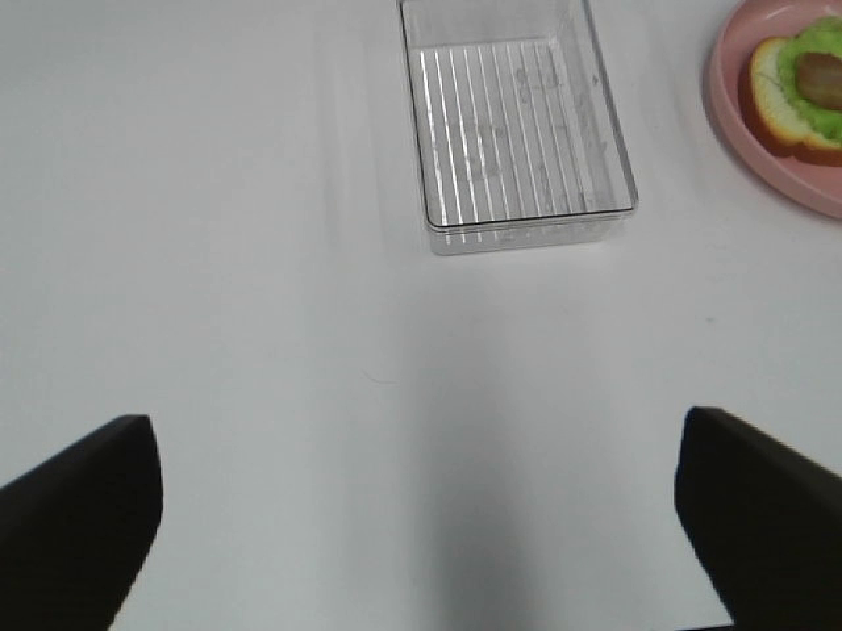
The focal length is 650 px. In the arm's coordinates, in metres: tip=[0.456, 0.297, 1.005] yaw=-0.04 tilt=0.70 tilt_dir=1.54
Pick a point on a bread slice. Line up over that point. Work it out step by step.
Bread slice: at (787, 130)
Going straight down, the gripper lands at: (408, 496)
Offset right in the image ≈ 0.253 m
Offset up in the image ≈ 0.239 m
Image right, in the arm's axes = (cos(yaw), sin(yaw)) = (cos(-0.04), sin(-0.04)) = (0.999, -0.040)
Image up, in the arm's axes = (-sin(yaw), cos(yaw)) = (0.040, 0.999)
Move = offset right * image right + offset up * image up = 0.253 * (0.999, -0.040) + 0.239 * (0.040, 0.999) = (0.262, 0.229) m
Goal = tip + move = (0.456, 0.297) + (0.262, 0.229) = (0.718, 0.526) m
Length of the move = sqrt(0.262^2 + 0.229^2) = 0.348 m
Lined up to begin with (within 0.02 m)? 0.348 >= 0.02, so no
